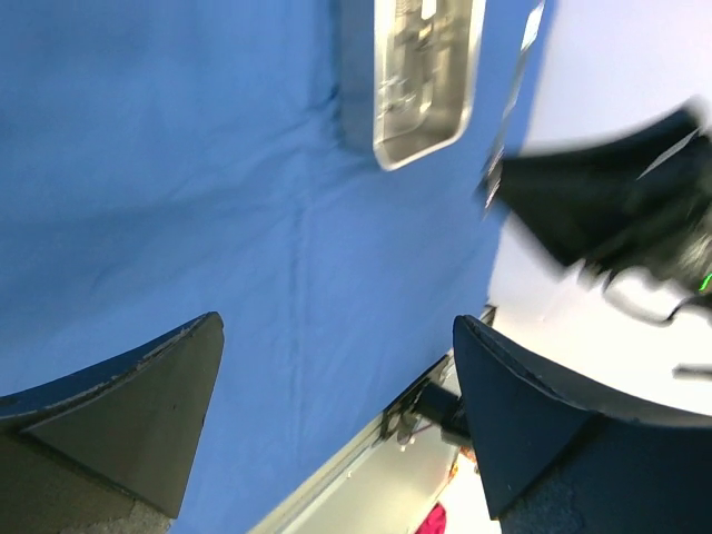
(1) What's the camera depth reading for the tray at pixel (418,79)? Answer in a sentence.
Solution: The distance between the lens and the tray at pixel (418,79) is 16.7 inches.
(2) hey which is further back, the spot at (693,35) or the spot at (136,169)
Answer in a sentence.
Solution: When the spot at (693,35) and the spot at (136,169) are compared by camera distance, the farther is the spot at (693,35).
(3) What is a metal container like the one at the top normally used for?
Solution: It is normally used for holding small tools or instruments.
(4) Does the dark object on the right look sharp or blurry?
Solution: Blurry, as if moving
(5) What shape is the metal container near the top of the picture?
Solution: It looks like a rectangle with rounded corners.
